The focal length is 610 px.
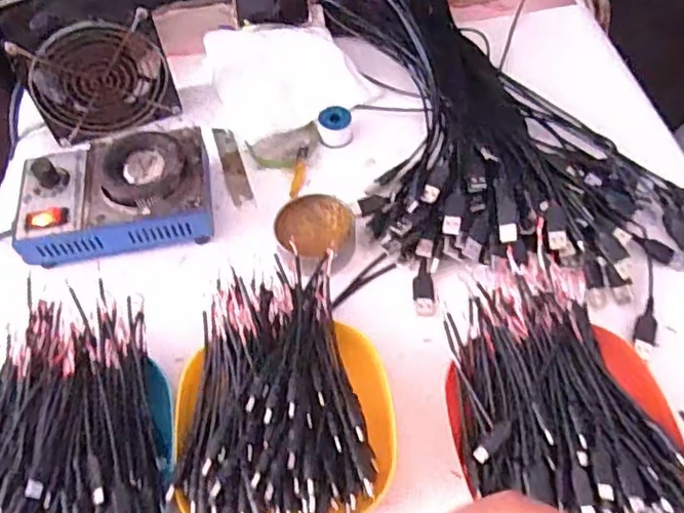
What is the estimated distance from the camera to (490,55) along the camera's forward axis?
600mm

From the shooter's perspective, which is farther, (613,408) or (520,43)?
(520,43)

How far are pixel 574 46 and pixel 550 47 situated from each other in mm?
23

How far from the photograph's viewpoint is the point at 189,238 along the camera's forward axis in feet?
1.623

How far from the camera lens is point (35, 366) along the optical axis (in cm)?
40.0

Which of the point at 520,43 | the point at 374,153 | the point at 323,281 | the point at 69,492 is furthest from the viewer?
the point at 520,43

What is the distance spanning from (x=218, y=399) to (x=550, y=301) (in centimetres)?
22.7

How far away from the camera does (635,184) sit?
494 millimetres

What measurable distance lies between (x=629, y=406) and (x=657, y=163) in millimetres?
257

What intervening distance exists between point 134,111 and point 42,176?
4.60 inches

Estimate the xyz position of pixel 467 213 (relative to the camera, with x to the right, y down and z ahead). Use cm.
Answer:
(9.7, -3.3, 47.1)

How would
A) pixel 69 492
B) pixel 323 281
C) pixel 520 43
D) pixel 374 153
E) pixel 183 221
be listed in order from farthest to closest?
1. pixel 520 43
2. pixel 374 153
3. pixel 183 221
4. pixel 323 281
5. pixel 69 492

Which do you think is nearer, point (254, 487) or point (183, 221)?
point (254, 487)

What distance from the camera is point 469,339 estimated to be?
410mm

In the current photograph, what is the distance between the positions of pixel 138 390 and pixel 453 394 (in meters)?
0.207

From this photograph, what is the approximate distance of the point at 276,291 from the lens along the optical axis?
0.429 meters

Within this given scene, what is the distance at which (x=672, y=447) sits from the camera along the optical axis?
0.352 m

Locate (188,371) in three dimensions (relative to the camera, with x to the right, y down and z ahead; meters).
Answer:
(-0.102, 0.076, 0.404)

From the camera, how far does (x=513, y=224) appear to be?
460mm

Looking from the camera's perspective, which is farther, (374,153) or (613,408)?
(374,153)

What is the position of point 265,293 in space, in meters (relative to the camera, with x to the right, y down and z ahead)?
(-0.053, 0.026, 0.420)

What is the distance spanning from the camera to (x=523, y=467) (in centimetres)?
34.9

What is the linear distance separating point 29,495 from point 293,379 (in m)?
0.162
